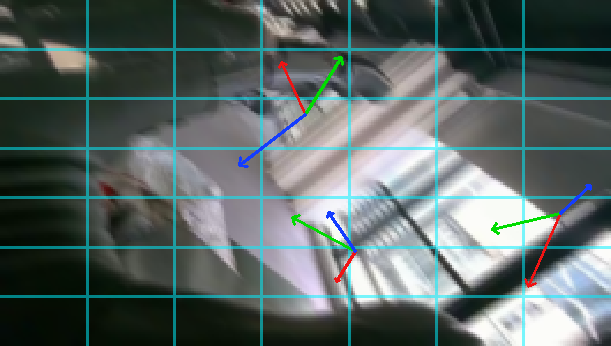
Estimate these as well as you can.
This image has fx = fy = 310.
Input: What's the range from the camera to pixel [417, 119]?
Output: About 3.41 m
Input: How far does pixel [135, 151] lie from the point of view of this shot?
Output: About 0.45 m
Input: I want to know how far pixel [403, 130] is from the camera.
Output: About 3.43 m
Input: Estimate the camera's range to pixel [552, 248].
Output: About 2.16 m
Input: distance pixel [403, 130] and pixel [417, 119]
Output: About 0.20 m
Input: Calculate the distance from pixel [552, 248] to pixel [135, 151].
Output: About 2.67 m
